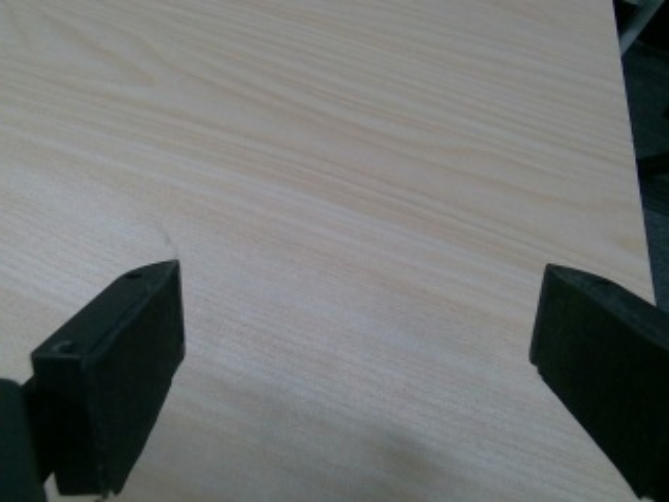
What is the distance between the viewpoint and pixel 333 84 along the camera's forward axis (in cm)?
21.2

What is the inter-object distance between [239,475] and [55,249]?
0.290ft

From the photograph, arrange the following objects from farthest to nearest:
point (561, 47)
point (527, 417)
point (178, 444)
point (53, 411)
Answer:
point (561, 47)
point (527, 417)
point (178, 444)
point (53, 411)

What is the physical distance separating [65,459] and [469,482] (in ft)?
0.34

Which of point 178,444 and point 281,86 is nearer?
point 178,444

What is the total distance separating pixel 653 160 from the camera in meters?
1.22

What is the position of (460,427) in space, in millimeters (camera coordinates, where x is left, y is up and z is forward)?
(-36, -51, 133)

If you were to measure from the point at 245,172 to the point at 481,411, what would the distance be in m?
0.11

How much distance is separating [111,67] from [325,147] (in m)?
0.10

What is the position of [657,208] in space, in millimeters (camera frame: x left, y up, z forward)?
(-901, 120, 1305)

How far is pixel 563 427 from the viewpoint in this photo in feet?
0.46

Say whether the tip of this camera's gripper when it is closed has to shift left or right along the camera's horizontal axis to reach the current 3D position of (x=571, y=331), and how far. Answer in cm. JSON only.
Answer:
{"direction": "right", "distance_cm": 4.1}

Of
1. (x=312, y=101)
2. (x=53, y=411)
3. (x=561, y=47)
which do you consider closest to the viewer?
(x=53, y=411)

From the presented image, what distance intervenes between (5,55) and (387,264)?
17.9cm

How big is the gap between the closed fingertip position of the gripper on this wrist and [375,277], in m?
0.04

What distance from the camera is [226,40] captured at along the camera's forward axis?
216 mm

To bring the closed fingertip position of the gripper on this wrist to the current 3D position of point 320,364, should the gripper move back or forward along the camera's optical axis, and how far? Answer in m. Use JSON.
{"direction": "forward", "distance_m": 0.022}

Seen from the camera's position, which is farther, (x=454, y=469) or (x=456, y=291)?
(x=456, y=291)

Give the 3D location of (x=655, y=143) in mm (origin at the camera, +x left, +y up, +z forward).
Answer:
(-936, 315, 1364)

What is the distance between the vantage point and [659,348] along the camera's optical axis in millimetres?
68

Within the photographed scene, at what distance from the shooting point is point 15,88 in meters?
0.17

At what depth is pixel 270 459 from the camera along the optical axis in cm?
11.7

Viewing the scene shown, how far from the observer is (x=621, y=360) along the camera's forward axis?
0.246 ft

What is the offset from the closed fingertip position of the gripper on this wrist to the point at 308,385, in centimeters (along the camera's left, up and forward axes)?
(1.1, -3.2, 1.7)

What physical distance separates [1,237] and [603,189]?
0.23 m

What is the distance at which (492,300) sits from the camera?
160 millimetres

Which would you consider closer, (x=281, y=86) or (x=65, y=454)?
(x=65, y=454)
